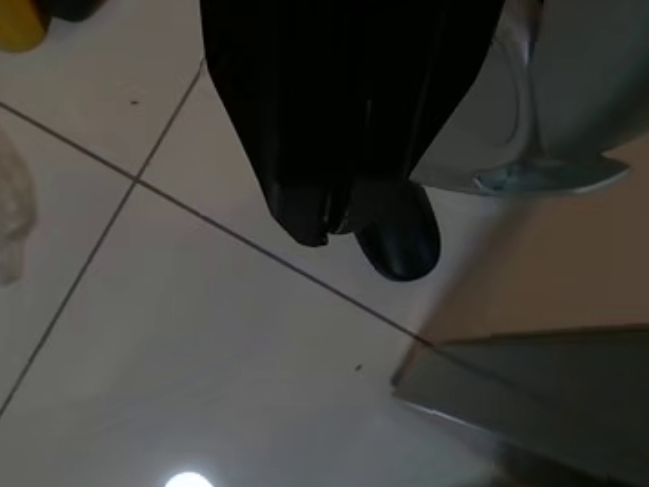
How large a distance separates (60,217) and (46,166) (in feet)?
0.14

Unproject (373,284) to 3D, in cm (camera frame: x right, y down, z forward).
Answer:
(4.0, 3.5, 60.3)

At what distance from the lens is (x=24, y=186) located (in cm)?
56.0

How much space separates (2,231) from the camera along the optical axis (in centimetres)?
54.4

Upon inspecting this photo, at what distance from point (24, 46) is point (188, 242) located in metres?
0.20

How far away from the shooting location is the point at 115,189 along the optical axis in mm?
581

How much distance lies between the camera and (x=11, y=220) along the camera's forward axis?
0.55 m

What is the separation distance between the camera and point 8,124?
567 millimetres

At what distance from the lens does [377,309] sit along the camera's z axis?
0.60 meters

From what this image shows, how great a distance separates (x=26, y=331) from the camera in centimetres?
54.7

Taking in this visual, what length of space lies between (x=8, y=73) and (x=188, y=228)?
0.626 ft

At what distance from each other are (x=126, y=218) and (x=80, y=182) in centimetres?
4.6

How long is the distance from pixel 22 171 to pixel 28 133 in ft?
0.10

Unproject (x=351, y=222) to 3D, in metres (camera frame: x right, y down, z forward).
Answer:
(0.003, -0.003, 0.094)

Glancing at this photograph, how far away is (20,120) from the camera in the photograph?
57.1cm

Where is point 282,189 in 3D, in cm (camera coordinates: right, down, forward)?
(-0.5, -0.6, 8.4)

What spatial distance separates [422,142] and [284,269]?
0.52 meters

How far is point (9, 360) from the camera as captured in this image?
541 mm
